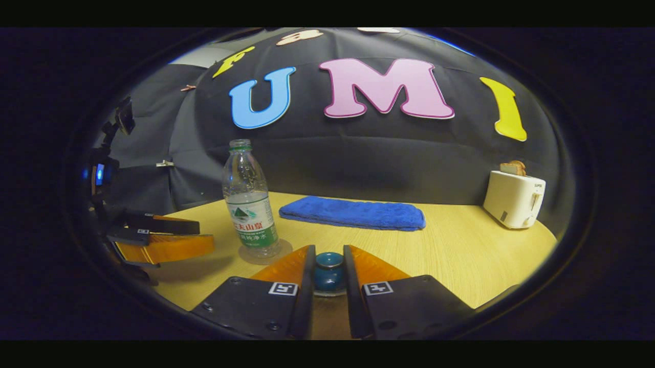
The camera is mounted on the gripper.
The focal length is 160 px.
Prompt: please estimate depth for the lid knob @ 328,263
Report lengths in cm.
Response: 11.9 cm

Prompt: How far away does the spot at 380,117 sit from the point where this was shot (cm)?
Response: 36.5 cm

Prompt: How far back from the lens is the spot at 283,232 (cm)?
Response: 31.2 cm

Prompt: Is the spot at 292,164 nearer the camera than the spot at 298,292, or is it the reverse?
Response: The spot at 298,292

Prompt: What is the distance between the camera and the spot at 400,158 (cm)?
Response: 40.7 cm

Prompt: How far does the spot at 445,206 lie from the point of view of this shot (cm)?
Response: 39.6 cm

Prompt: Estimate the distance between the camera and the spot at 306,161. Report lengths in cm.
Response: 51.5 cm

